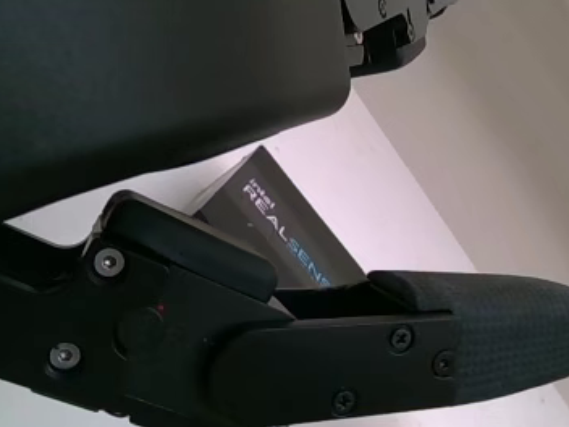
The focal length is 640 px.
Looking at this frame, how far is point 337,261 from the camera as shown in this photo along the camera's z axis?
11.21 inches

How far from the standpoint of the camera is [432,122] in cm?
56.8

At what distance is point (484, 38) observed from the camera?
20.82 inches

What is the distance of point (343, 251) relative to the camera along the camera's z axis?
0.294m

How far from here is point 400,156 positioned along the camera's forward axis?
1.922 feet

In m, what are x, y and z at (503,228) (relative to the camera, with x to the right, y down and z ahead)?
(0.199, 0.014, 0.572)

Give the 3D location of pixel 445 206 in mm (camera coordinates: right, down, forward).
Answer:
(149, -7, 586)

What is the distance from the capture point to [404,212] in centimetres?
50.4

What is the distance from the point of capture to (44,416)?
0.527 ft

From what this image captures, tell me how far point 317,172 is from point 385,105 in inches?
7.74

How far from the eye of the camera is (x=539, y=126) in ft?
1.747

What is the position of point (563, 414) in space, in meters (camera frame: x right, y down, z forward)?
(0.233, 0.168, 0.517)

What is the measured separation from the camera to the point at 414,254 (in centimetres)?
47.2
